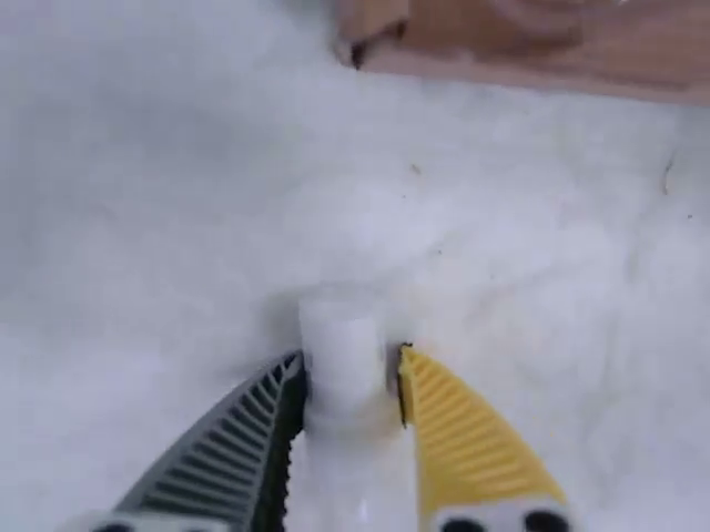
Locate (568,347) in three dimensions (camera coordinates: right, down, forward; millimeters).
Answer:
(61, 23, 146)

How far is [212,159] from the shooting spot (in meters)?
0.119

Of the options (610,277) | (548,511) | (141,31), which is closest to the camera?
(548,511)

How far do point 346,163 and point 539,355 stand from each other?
0.079 meters

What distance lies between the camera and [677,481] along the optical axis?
6.48 inches

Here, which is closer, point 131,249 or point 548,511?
point 548,511

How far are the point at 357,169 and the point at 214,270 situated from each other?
0.147 feet

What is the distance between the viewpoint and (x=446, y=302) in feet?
0.453

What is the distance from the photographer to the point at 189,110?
0.378ft

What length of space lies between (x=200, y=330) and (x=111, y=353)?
0.024 m

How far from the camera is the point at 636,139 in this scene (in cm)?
12.7

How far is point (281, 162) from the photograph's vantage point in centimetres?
12.0

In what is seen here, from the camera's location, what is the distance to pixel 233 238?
0.126 meters

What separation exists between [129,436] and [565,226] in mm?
133

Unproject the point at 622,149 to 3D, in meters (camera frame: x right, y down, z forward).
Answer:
(0.068, -0.030, 0.128)

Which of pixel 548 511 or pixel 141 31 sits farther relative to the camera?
pixel 141 31

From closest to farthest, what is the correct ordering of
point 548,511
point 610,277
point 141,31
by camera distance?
point 548,511
point 141,31
point 610,277

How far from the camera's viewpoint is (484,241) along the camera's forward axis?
133 mm

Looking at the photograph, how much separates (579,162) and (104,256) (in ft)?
0.399

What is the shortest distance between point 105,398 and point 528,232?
0.401 feet

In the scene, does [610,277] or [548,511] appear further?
[610,277]

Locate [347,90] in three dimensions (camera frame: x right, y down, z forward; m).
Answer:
(-0.002, -0.041, 0.115)

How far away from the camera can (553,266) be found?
0.451ft
